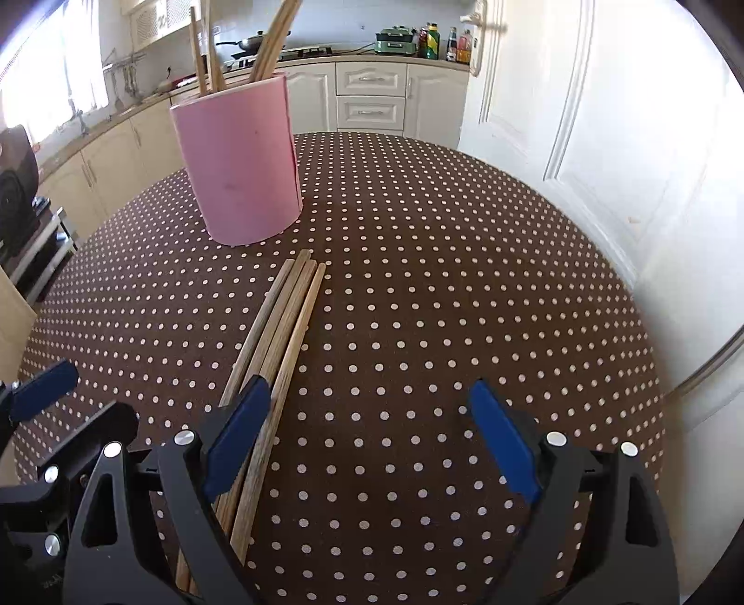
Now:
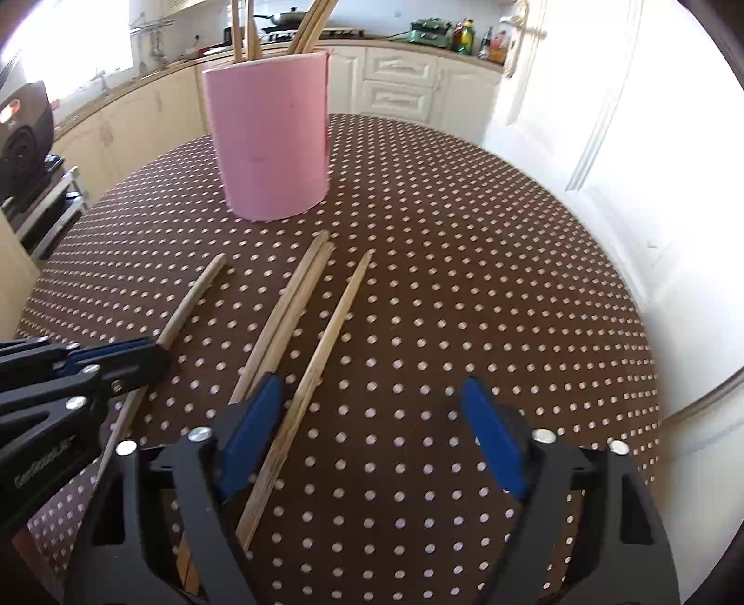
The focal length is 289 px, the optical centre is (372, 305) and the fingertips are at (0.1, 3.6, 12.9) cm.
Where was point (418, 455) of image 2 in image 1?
[407, 452]
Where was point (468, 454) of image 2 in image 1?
[458, 449]
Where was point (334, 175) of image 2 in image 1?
[307, 193]
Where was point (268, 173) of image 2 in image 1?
[242, 199]
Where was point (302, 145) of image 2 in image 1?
[271, 168]
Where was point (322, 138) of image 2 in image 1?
[290, 160]
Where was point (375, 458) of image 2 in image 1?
[364, 459]
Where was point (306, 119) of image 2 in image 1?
[271, 144]
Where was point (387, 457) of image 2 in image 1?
[376, 457]
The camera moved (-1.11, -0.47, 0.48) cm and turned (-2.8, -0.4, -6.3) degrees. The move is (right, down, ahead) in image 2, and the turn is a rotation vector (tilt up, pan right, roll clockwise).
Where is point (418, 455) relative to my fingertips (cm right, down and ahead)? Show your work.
In image 1: (407, 452)
Lens distortion: too large to triangulate
Depth ~ 11.5 cm
Right of the camera ~ 2.1 cm
Down from the camera ~ 6.7 cm
From the fingertips = (right, down, depth) - fingertips = (2.1, 6.7, 11.5) - (0.1, 3.6, 12.9) = (2.0, 3.1, -1.4) cm
Between the fingers? no
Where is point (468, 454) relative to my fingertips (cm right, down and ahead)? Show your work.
In image 1: (458, 449)
Lens distortion: too large to triangulate
Depth ~ 11.6 cm
Right of the camera ~ 4.5 cm
Down from the camera ~ 6.9 cm
From the fingertips = (right, down, depth) - fingertips = (4.5, 6.9, 11.6) - (0.1, 3.6, 12.9) = (4.4, 3.3, -1.3) cm
Between the fingers? no
